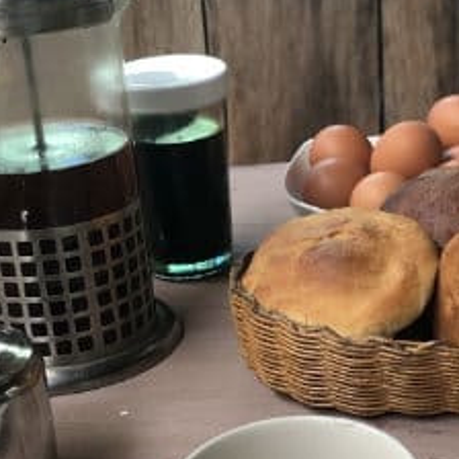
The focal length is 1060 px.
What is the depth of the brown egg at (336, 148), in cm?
90.7
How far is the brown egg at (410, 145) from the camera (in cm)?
88.4
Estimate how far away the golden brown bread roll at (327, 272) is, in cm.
61.0
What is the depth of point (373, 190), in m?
0.814
